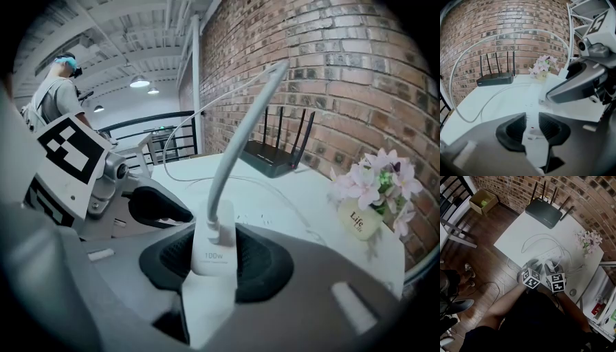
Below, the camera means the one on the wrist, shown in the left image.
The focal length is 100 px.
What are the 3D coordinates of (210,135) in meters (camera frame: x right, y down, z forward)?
(-0.134, -0.543, 1.445)

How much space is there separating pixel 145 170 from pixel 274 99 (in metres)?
1.092

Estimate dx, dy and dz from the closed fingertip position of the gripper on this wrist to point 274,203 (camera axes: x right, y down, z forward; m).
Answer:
(0.138, 0.019, 0.118)

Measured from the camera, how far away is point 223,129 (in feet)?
3.439

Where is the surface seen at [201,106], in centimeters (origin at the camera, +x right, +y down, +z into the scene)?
(-30.2, -110.6, 154.2)

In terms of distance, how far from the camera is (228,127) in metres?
0.930

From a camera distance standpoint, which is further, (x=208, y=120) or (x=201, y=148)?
(x=201, y=148)

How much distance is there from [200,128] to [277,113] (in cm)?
120.0

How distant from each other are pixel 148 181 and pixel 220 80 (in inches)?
46.33

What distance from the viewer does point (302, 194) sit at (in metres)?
0.240

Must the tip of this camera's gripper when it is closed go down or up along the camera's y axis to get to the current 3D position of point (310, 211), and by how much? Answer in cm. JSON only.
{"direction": "down", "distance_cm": 3.9}

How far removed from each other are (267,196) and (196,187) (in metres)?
0.191

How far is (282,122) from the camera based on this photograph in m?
0.437

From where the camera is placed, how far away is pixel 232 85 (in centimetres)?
69.8

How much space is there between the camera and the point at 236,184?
11.40 inches

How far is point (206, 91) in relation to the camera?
1.214 m

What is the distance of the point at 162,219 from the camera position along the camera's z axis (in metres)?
0.154

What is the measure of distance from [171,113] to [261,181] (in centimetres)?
158.8

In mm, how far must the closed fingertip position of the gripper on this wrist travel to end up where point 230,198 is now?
141

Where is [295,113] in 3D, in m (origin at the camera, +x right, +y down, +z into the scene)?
(0.339, -0.266, 0.365)

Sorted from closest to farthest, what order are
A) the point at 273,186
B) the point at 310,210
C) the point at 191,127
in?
the point at 310,210 < the point at 273,186 < the point at 191,127

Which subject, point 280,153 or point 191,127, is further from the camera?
point 191,127

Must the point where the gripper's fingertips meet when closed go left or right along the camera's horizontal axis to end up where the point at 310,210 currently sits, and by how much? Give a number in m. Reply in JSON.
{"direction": "right", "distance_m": 0.227}

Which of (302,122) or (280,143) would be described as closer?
(302,122)

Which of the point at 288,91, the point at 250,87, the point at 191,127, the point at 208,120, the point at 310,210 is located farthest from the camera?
the point at 191,127

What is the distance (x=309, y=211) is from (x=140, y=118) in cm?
186.2

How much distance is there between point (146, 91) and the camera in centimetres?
304.0
